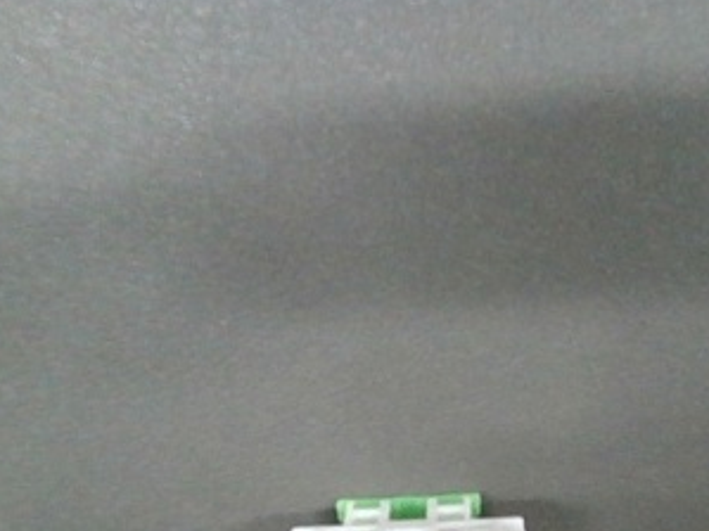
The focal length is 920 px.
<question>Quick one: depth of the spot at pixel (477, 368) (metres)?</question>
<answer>~0.143 metres</answer>
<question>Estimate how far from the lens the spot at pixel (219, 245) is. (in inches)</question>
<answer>~5.6 inches</answer>
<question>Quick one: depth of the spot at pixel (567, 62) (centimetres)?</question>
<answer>~13.2 centimetres</answer>
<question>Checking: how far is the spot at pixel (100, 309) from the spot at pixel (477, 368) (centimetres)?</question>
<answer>~5.9 centimetres</answer>
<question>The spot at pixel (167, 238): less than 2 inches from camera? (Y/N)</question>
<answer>N</answer>
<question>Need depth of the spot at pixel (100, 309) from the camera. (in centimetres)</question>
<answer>~14.7 centimetres</answer>
